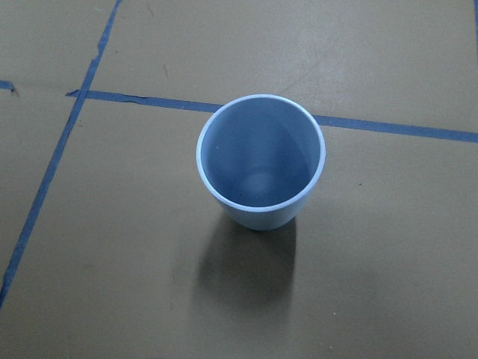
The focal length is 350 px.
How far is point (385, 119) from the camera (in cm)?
32.6
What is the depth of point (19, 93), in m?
0.373
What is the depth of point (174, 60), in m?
0.373
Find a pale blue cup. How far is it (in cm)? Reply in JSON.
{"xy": [261, 147], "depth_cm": 27.8}
